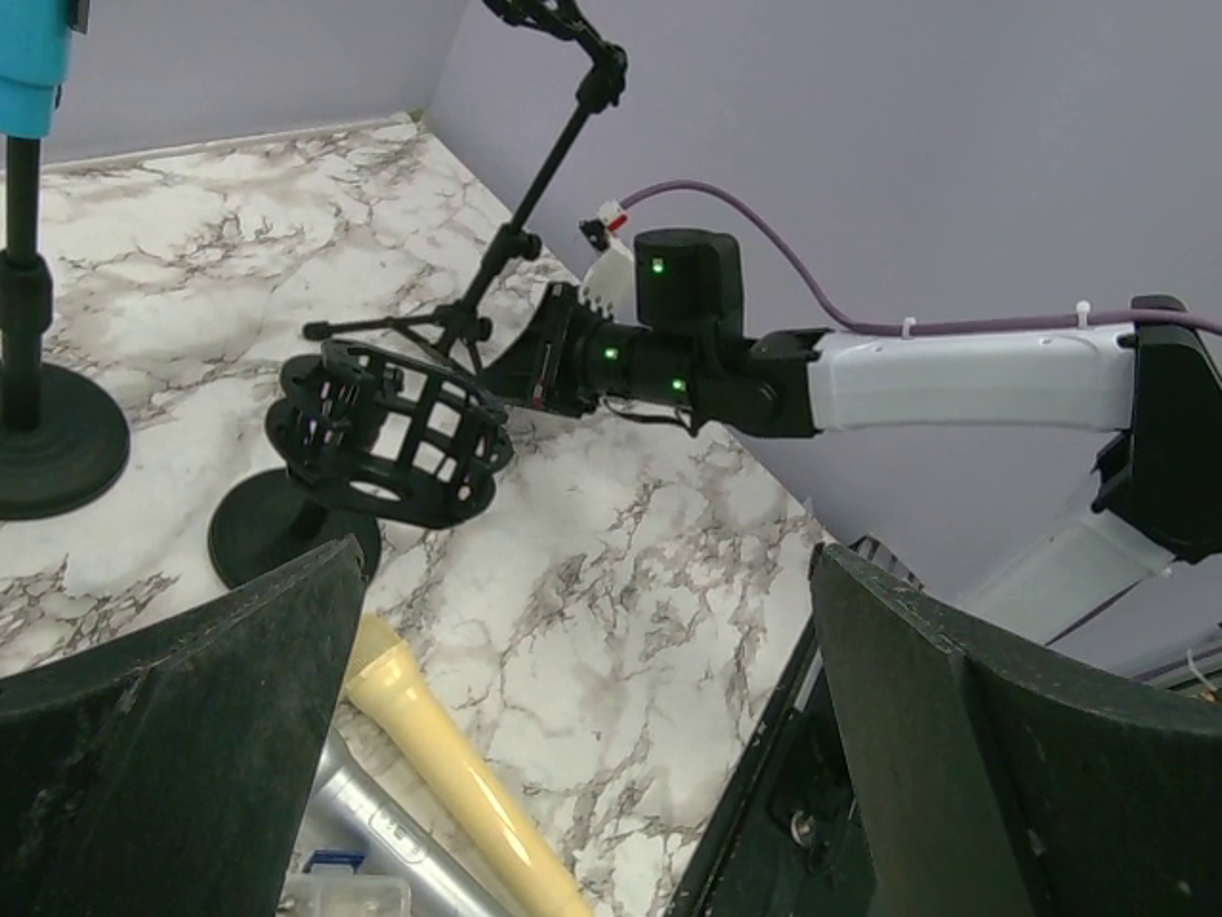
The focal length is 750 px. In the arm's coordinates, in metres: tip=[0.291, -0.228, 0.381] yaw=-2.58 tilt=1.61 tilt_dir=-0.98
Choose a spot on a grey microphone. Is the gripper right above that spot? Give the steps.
Grey microphone: at (350, 807)
Spot straight below the gripper: (236, 914)
Gap right in the image ~ 0.037 m
Gap up in the image ~ 0.049 m
Image right, in the arm's axes = (cos(yaw), sin(yaw)) = (cos(-2.58), sin(-2.58)) = (-0.846, -0.533)
Image up, in the arm's axes = (-sin(yaw), cos(yaw)) = (0.533, -0.846)
Move = gap right * image right + gap up * image up = 0.037 * (-0.846, -0.533) + 0.049 * (0.533, -0.846) = (-0.005, -0.061) m
Goal = tip + move = (0.291, -0.228) + (-0.005, -0.061) = (0.286, -0.289) m
Length of the move = sqrt((-0.005)**2 + (-0.061)**2) = 0.061 m
Lined up (within 0.02 m)? 0.061 >= 0.02, so no
